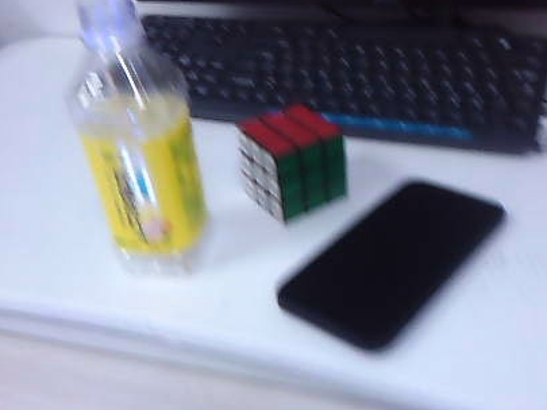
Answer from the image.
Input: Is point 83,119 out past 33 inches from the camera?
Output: No
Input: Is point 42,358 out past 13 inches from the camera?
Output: Yes
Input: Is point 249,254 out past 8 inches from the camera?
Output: Yes
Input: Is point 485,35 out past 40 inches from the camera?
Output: No
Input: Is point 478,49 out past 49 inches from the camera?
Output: No
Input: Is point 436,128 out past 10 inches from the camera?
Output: Yes
